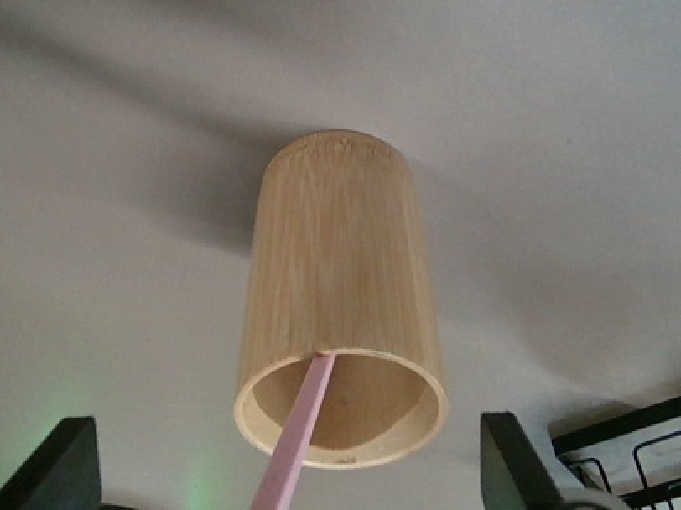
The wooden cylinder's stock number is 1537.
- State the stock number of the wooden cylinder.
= 1537
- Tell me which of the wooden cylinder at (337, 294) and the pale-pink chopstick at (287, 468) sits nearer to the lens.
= pale-pink chopstick
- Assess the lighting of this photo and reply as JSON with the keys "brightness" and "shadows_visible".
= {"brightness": "dim to moderate", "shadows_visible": true}
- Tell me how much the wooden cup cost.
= Can't tell from the photo.
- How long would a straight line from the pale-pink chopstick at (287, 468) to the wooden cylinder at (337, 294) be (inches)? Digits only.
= 3.0
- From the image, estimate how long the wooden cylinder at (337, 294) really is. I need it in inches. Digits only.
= 5.8
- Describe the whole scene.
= A light wooden cylinder with an open end lies on a plain pale surface, with a slim pink stick reaching into its opening. Dark gripper fingers show at the lower left and lower right. Part of a black rack or frame with wire loops is visible in the bottom right corner.
